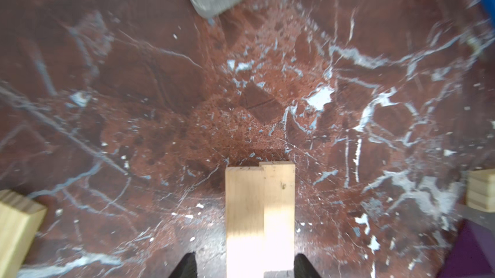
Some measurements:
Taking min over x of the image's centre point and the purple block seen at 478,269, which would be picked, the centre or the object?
the centre

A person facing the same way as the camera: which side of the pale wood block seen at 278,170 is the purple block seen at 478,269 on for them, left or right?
right

